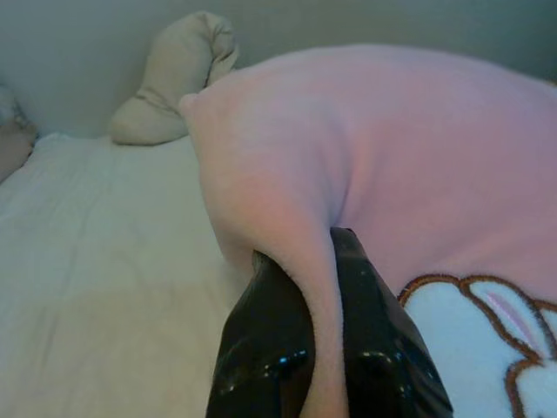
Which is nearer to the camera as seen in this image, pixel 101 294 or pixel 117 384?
pixel 117 384

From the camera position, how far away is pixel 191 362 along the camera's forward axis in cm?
37.7

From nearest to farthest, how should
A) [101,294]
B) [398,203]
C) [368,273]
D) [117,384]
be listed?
1. [368,273]
2. [398,203]
3. [117,384]
4. [101,294]

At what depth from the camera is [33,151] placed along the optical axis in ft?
3.234

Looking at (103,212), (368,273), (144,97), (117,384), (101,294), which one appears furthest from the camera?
(144,97)

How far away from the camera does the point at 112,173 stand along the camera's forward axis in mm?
806

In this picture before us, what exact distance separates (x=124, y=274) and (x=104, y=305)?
58 mm

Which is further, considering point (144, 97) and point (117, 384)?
point (144, 97)

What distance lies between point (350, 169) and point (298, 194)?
0.042 meters

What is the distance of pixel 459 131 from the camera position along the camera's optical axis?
0.443 ft

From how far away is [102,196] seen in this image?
28.31 inches

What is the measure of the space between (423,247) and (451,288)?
16 millimetres

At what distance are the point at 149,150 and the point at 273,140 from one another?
0.882 metres

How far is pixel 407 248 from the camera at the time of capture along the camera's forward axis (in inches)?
4.57

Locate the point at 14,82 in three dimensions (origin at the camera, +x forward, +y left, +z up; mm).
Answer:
(997, 750, 362)

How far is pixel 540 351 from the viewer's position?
10.3 cm

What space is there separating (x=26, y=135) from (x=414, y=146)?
120.4 centimetres

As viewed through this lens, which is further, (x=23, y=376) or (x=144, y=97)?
(x=144, y=97)

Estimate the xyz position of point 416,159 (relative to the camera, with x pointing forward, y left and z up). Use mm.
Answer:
(127, -48, 18)

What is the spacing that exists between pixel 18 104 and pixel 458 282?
126.5 centimetres

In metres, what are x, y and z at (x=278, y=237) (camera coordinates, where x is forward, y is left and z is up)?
(0.069, 0.001, -0.005)

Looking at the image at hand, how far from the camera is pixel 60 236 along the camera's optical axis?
599 mm

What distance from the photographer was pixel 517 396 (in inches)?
3.75
